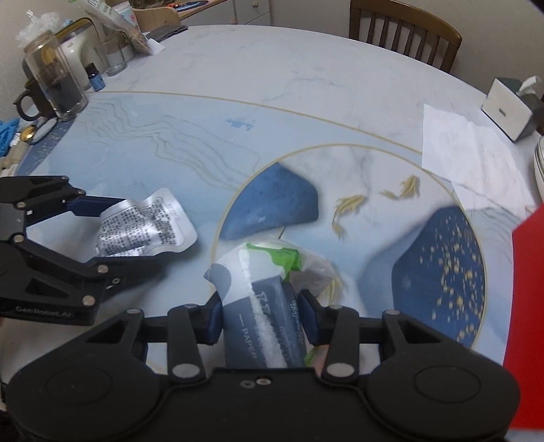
Question: camera to pixel 172,120 distance pls
A) 0.066 m
B) 0.298 m
C) 0.141 m
Answer: B

Question: camera to pixel 301,71 distance pls
A) 0.344 m
B) 0.238 m
C) 0.164 m
Answer: A

Question: camera to pixel 69,280 distance pls
A) 0.221 m
B) 0.114 m
Answer: B

Question: camera to pixel 224,60 distance pls
A) 0.760 m
B) 0.379 m
Answer: B

Question: camera to pixel 201,398 distance pls
A) 0.044 m
B) 0.024 m
Answer: A

Question: camera to pixel 315,275 distance pls
A) 0.251 m
B) 0.135 m
Answer: B

